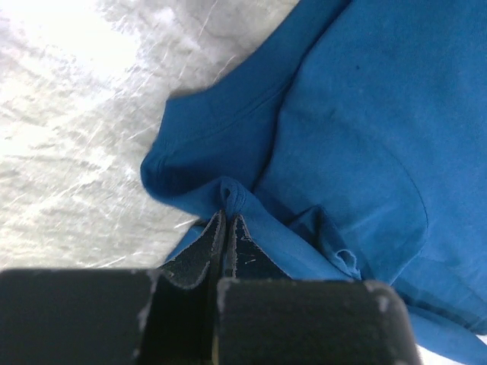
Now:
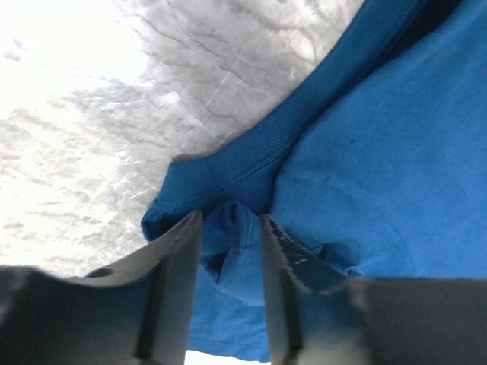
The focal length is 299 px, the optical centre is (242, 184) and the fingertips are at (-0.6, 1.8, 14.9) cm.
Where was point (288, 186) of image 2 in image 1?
[291, 122]
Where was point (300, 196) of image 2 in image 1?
[305, 134]
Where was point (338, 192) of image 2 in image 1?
[346, 127]
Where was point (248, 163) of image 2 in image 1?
[249, 97]
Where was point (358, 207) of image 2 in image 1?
[367, 146]
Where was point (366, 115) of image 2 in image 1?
[372, 32]
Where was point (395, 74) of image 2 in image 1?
out of view
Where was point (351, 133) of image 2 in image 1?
[356, 56]
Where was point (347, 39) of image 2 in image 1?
out of view
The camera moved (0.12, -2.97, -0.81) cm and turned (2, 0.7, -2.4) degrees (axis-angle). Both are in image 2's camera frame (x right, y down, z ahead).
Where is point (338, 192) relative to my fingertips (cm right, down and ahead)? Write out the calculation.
In image 1: (346, 127)
Lens distortion: small
Without the rotation = (346, 127) rotated by (-2, -0.7, 2.4) degrees = (343, 142)
Shift in y = 142 - 192 = -50 px
Pixels from centre = 142 - 184 = -42 px
Depth = (focal length * move down - pixels from centre * move ahead) / shift = (299 * (-2.97) - (-42) * (-0.81)) / (-50) = (-888.03 - 34.02) / (-50) = -922.05 / (-50) = 18.4 cm
Right of the camera = (x - centre x) * depth / focal length = (338 - 242) * 18.4 / 299 = 5.9 cm
Down from the camera = (y - centre y) * depth / focal length = (192 - 184) * 18.4 / 299 = 0.5 cm
From the fingertips = (right, down, depth) - fingertips = (5.9, 0.5, 18.4) - (-0.6, 1.8, 14.9) = (6.5, -1.3, 3.5) cm
Is that point where the fingertips would close? no
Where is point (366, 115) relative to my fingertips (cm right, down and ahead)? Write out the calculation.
In image 1: (372, 32)
Lens distortion: small
Without the rotation = (372, 32) rotated by (-2, -0.7, 2.4) degrees = (371, 51)
Shift in y = 51 - 115 = -64 px
Pixels from centre = 51 - 184 = -133 px
Depth = (focal length * move down - pixels from centre * move ahead) / shift = (299 * (-2.97) - (-133) * (-0.81)) / (-64) = (-888.03 - 107.73) / (-64) = -995.76 / (-64) = 15.6 cm
Right of the camera = (x - centre x) * depth / focal length = (366 - 242) * 15.6 / 299 = 6.5 cm
Down from the camera = (y - centre y) * depth / focal length = (115 - 184) * 15.6 / 299 = -3.6 cm
From the fingertips = (right, down, depth) - fingertips = (6.5, -3.6, 15.6) - (-0.6, 1.8, 14.9) = (7.1, -5.4, 0.7) cm
Is that point where the fingertips would close? no
